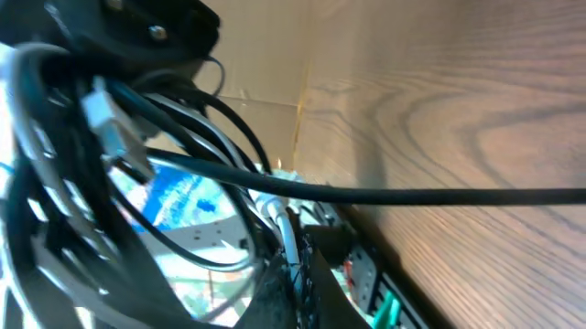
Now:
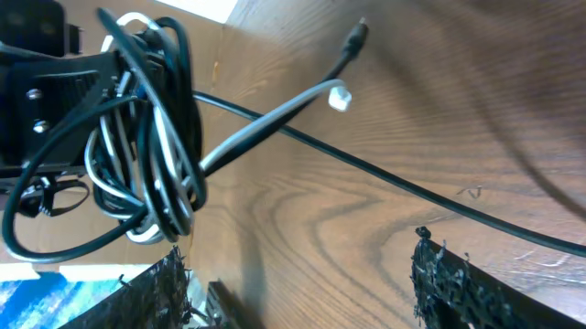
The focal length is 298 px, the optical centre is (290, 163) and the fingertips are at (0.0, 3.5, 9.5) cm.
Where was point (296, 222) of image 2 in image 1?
[440, 129]
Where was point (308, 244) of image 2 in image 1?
[458, 155]
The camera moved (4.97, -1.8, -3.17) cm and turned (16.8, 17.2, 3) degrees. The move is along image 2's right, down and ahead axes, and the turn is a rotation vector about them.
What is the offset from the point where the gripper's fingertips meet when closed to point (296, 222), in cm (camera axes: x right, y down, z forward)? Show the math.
In image 1: (440, 129)
Lens distortion: small
With the camera's turn undone = (440, 129) rotated by (-16.8, -17.2, -3) degrees = (341, 212)
Parallax in x = 341 - 296 = 45 px
Pixels from centre = 341 - 290 = 51 px
Depth = (focal length · move right - pixels from centre · move ahead) / parallax = (298 · 4.97 - 51 · (-3.17)) / 45 = (1481.06 - (-161.67)) / 45 = 1642.73 / 45 = 36.5 cm
Right of the camera = (x - centre x) · depth / focal length = (296 - 290) · 36.5 / 298 = 0.7 cm
Down from the camera = (y - centre y) · depth / focal length = (222 - 163) · 36.5 / 298 = 7.2 cm
Offset = (right, down, depth) - fingertips = (0.7, 7.2, 36.5) - (0.0, 3.5, 9.5) = (0.7, 3.7, 27.0) cm
Between the fingers? no
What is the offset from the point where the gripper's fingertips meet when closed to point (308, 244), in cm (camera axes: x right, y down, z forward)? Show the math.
In image 1: (458, 155)
Lens distortion: small
With the camera's turn undone = (458, 155) rotated by (-16.8, -17.2, -3) degrees = (359, 235)
Parallax in x = 359 - 308 = 51 px
Pixels from centre = 359 - 290 = 69 px
Depth = (focal length · move right - pixels from centre · move ahead) / parallax = (298 · 4.97 - 69 · (-3.17)) / 51 = (1481.06 - (-218.73)) / 51 = 1699.79 / 51 = 33.3 cm
Right of the camera = (x - centre x) · depth / focal length = (308 - 290) · 33.3 / 298 = 2.0 cm
Down from the camera = (y - centre y) · depth / focal length = (244 - 163) · 33.3 / 298 = 9.1 cm
Offset = (right, down, depth) - fingertips = (2.0, 9.1, 33.3) - (0.0, 3.5, 9.5) = (2.0, 5.6, 23.8) cm
Between the fingers? no
